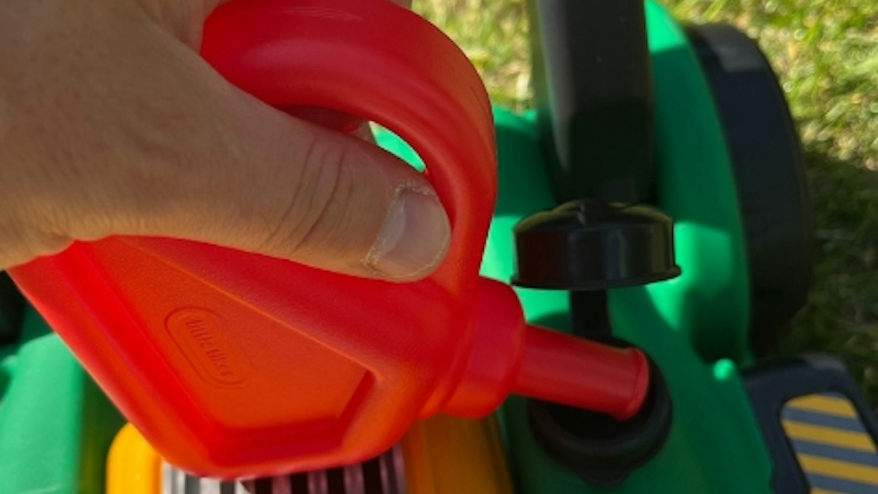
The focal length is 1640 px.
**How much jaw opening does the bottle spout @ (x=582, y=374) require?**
2cm

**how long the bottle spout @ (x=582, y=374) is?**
3cm

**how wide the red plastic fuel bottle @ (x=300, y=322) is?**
11cm

